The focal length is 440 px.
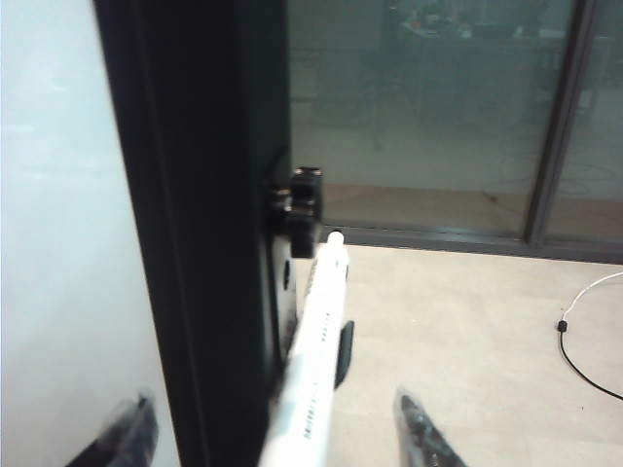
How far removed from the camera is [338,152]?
6.160 feet

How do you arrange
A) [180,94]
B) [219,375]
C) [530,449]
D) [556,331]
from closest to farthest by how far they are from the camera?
[180,94]
[219,375]
[530,449]
[556,331]

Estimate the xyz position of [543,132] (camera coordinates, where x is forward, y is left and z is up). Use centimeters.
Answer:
(173.2, -88.2, 38.7)

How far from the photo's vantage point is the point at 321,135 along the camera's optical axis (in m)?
1.85

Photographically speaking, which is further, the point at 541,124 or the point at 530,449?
the point at 541,124

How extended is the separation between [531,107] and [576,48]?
9.46 inches

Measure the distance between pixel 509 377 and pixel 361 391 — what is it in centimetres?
44.6

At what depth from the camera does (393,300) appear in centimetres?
164.9

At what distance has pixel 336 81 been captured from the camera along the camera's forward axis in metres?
1.74

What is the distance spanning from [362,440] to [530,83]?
4.539 feet

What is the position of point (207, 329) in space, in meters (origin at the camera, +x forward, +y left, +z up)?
(0.110, 0.027, -0.024)

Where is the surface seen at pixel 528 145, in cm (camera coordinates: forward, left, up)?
(176.2, -83.6, 34.4)

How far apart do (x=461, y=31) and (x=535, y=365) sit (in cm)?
116.7

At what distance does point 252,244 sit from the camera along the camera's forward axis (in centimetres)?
9.6

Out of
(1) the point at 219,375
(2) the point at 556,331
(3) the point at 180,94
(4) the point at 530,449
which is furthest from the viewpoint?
(2) the point at 556,331

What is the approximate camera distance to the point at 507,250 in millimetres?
1950

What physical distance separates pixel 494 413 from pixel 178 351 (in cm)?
126.6

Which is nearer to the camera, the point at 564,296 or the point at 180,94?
the point at 180,94

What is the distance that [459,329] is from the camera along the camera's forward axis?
4.943 ft

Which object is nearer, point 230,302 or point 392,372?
point 230,302

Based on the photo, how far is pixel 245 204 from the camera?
92 mm

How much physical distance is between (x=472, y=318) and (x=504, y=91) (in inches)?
33.84

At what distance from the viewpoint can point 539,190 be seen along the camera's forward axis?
5.947 ft
